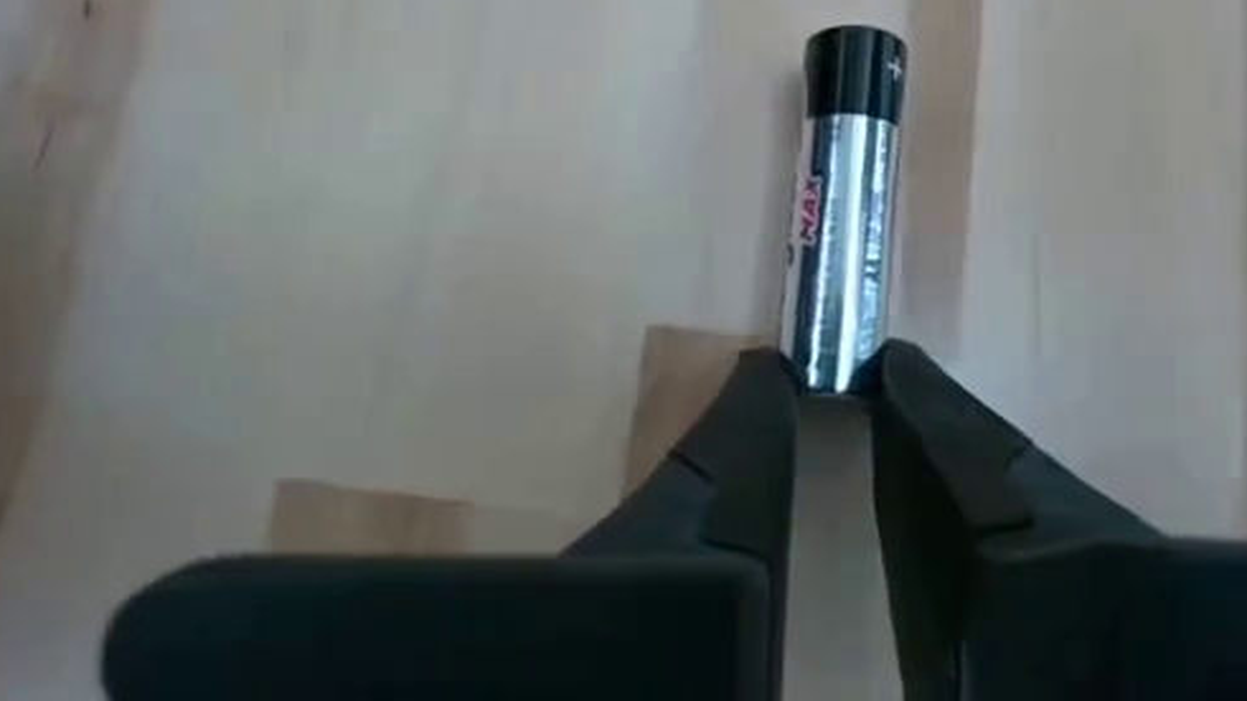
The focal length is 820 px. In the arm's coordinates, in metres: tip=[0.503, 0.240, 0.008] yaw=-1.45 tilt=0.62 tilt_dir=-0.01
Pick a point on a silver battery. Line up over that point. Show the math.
Silver battery: pixel (839, 217)
Spot straight below the gripper: (811, 387)
Error right in the picture ~ 0.000 m
Error up in the picture ~ 0.018 m
Picture right, in the arm's axes = (cos(yaw), sin(yaw)) = (cos(-1.45), sin(-1.45)) = (0.121, -0.993)
Picture up, in the arm's axes = (-sin(yaw), cos(yaw)) = (0.993, 0.121)
Move = error right * picture right + error up * picture up = 0.000 * (0.121, -0.993) + 0.018 * (0.993, 0.121) = (0.018, 0.002) m
New position = tip + move = (0.503, 0.240) + (0.018, 0.002) = (0.521, 0.242) m
Distance to move = sqrt(0.018**2 + 0.002**2) = 0.018 m
Lined up already (within 0.02 m)? 0.018 < 0.02, so yes
